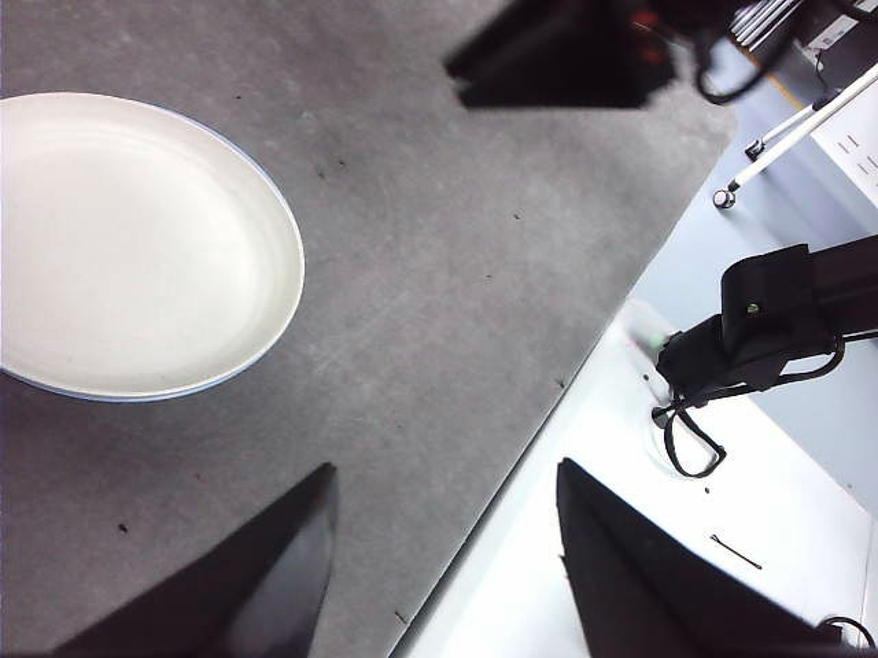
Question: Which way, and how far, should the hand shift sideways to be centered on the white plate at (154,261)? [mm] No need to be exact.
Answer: left 173 millimetres

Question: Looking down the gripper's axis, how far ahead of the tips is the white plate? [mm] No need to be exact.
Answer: 250 millimetres

